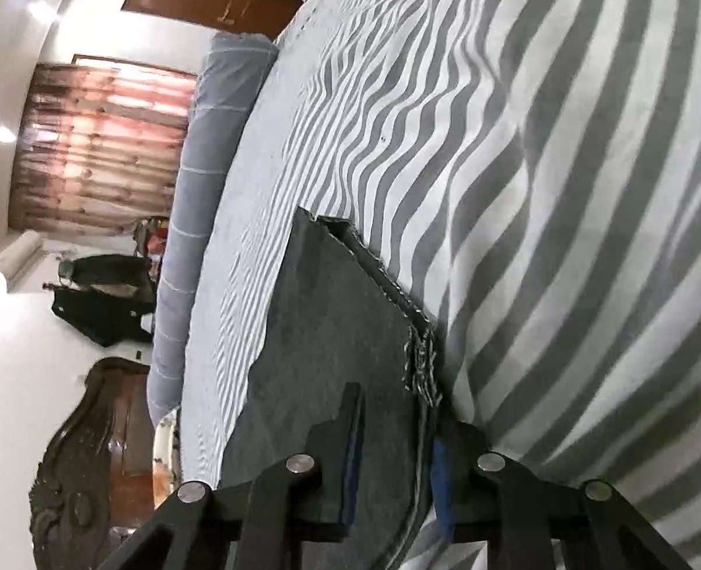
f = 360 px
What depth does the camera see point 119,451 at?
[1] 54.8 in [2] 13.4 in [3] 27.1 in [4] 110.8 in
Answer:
1
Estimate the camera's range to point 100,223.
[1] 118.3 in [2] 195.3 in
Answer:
1
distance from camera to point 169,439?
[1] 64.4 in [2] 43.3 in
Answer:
2
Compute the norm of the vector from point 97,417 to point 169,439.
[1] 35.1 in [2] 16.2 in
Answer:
1
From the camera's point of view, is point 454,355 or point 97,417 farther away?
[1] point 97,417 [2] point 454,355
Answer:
1
